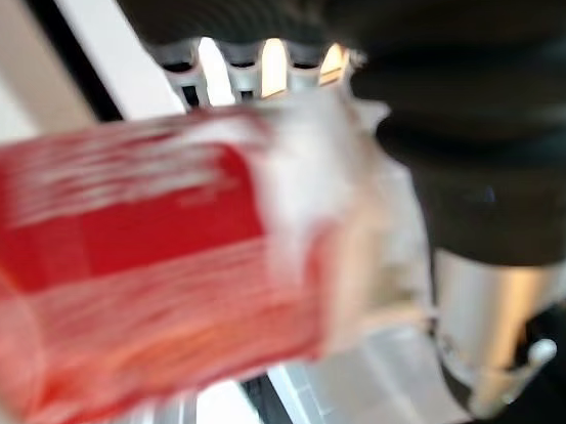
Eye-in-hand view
Quick one: depth of the point at (436, 181)?
The point at (436, 181) sits about 62 millimeters away.

Tell me how far into the scene the point at (180, 122) sits, measured from the camera.
Estimated at 73 millimeters.

how far between the point at (436, 181) and the point at (504, 11)
I'd say 28 millimeters.

Camera-to-point at (289, 118) range?
Its depth is about 77 millimeters.

I want to know how far the point at (504, 11) is from the camera.
43 millimeters.

Work out how far the point at (270, 335) is from the camera's viewpoint.
Roughly 67 millimeters.

Is the gap between the camera and the point at (223, 126) smaller than 200 millimeters?
Yep

Find the depth of the point at (54, 203).
The point at (54, 203) sits about 61 millimeters away.

